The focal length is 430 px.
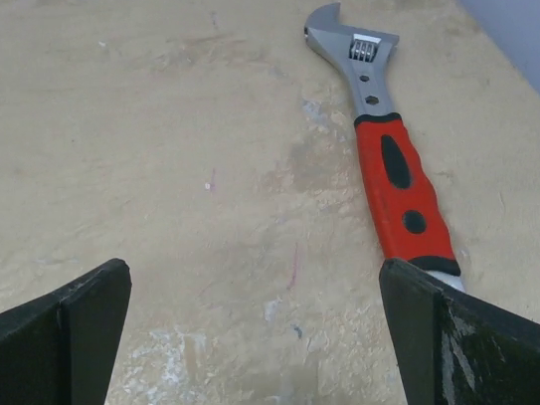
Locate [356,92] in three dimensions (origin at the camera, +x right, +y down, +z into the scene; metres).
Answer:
(0.056, -0.071, 0.285)

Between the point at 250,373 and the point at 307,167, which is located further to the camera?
the point at 307,167

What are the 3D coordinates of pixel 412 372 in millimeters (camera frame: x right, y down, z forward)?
(40, 48, 120)

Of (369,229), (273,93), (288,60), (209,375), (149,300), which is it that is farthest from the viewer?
(288,60)

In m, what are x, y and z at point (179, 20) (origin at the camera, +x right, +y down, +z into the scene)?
(-0.072, -0.144, 0.346)

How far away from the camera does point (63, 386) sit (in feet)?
0.31

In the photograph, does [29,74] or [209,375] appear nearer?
[209,375]

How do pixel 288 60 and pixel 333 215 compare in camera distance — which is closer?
pixel 333 215

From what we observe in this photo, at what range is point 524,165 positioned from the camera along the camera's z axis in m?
0.27

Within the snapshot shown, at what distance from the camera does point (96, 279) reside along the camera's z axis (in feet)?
0.39

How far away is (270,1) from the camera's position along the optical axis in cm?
36.0

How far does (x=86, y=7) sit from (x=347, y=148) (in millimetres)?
251

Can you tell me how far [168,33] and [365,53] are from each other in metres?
0.15

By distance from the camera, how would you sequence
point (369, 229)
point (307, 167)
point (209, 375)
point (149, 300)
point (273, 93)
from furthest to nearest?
point (273, 93) → point (307, 167) → point (369, 229) → point (149, 300) → point (209, 375)

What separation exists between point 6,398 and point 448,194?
23.6cm

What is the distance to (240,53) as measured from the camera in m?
0.32

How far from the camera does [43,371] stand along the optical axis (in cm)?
8.7

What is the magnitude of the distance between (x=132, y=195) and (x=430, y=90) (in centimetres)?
21.0

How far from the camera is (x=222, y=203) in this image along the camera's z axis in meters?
0.25

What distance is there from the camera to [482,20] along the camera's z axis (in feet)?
1.22

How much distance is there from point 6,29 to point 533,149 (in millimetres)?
393

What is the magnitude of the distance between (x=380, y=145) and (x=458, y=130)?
65 millimetres

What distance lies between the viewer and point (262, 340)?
203 millimetres
